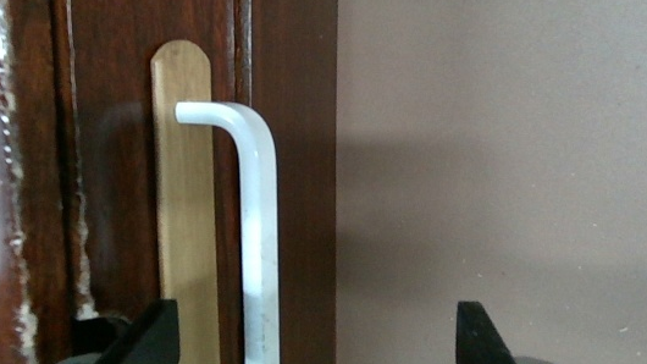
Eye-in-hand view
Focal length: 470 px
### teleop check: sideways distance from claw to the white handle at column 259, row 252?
0.018 m to the left

